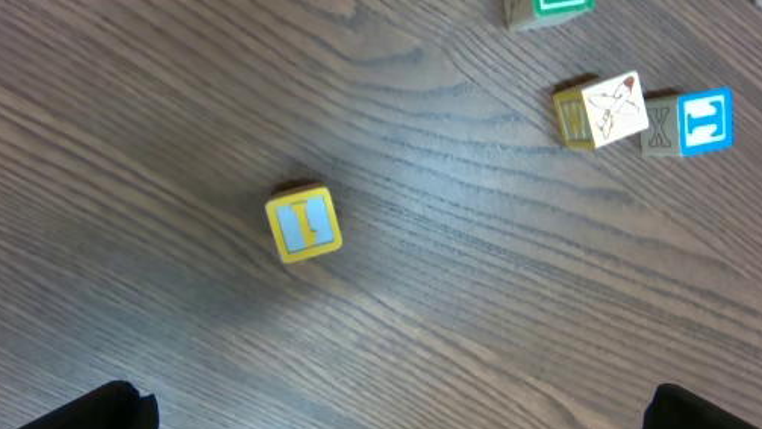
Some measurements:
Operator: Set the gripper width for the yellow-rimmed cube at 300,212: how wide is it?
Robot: 2.9 cm
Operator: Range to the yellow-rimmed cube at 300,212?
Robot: 22.5 cm
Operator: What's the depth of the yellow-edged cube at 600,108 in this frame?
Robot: 23.8 cm
